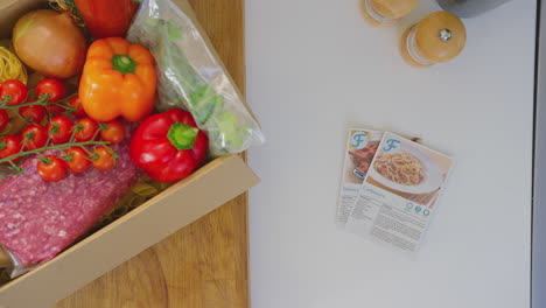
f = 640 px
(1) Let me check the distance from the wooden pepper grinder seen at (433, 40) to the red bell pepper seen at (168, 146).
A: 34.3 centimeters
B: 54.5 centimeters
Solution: A: 34.3 centimeters
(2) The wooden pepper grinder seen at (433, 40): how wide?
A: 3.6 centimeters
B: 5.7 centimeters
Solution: B: 5.7 centimeters
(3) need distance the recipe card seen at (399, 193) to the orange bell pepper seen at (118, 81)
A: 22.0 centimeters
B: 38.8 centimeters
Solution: B: 38.8 centimeters
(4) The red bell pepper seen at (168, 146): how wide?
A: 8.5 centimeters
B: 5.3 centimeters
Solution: A: 8.5 centimeters
